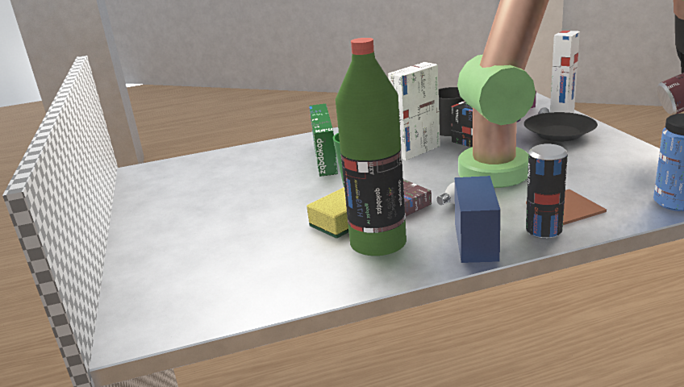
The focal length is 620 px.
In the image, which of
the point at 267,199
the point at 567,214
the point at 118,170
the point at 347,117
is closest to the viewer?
the point at 347,117

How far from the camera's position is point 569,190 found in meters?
1.040

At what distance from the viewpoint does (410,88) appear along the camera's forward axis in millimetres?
1182

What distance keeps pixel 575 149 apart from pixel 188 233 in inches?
29.50

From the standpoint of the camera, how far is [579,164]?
3.746 ft

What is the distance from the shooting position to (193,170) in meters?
1.294

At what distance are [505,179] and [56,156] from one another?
711mm

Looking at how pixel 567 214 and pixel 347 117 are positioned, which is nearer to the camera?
pixel 347 117

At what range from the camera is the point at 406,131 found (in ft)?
3.970

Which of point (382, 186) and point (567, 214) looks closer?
point (382, 186)

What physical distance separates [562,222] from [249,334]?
483mm

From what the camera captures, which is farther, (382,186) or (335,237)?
(335,237)

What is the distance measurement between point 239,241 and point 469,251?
1.211 feet

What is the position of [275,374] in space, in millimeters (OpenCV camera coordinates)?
(-204, 555, 1890)

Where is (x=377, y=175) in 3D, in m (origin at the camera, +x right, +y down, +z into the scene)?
(0.049, -0.025, 0.862)

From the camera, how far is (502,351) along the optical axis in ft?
6.184

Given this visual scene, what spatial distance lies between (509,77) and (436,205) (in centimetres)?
24.2

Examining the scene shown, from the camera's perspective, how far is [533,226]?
915 millimetres

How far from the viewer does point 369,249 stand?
0.918 metres

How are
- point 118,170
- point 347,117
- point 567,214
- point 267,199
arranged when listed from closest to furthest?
point 347,117
point 567,214
point 267,199
point 118,170

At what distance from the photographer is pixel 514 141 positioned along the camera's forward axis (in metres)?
1.087

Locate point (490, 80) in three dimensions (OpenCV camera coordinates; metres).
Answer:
(0.241, -0.185, 1.004)

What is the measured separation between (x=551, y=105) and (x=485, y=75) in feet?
1.371
